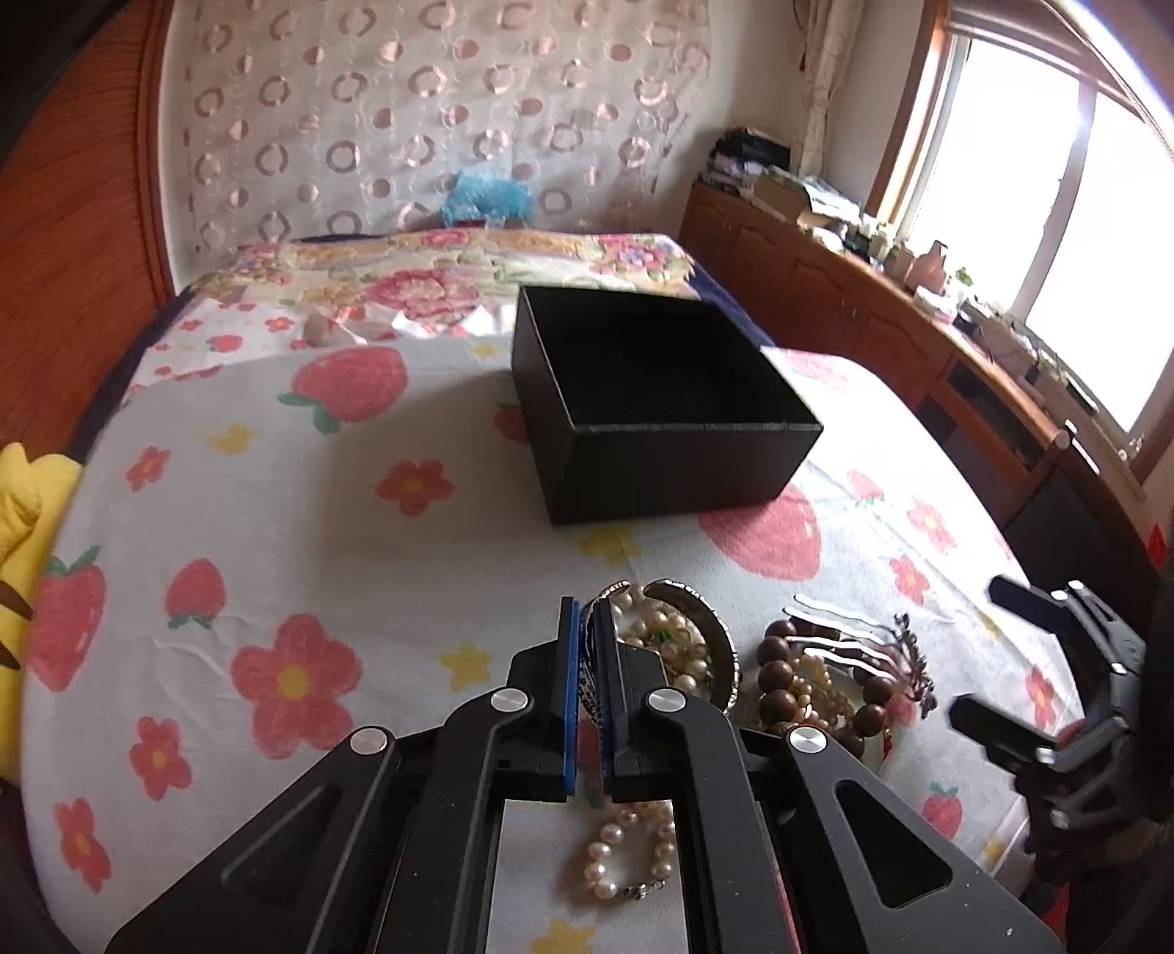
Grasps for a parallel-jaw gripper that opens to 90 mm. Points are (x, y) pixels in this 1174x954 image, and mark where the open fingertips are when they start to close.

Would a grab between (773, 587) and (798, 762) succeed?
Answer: Yes

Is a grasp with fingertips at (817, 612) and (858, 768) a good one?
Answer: Yes

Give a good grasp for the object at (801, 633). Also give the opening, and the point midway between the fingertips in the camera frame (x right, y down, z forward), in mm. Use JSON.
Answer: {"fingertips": [[822, 603], [856, 783]], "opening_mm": 87, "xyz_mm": [110, 82, 160]}

